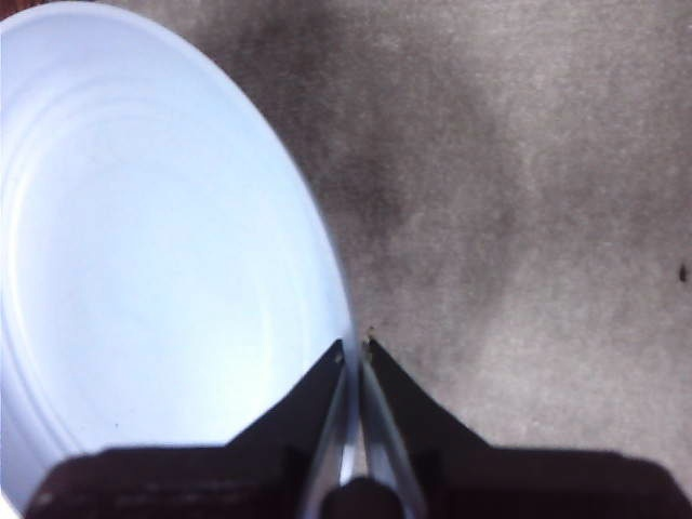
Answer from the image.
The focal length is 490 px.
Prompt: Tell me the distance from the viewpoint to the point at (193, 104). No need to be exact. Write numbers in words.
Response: One hundred fifty millimetres

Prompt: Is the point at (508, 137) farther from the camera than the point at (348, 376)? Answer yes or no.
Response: Yes

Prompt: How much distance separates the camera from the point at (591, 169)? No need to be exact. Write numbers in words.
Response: One hundred seventy-one millimetres

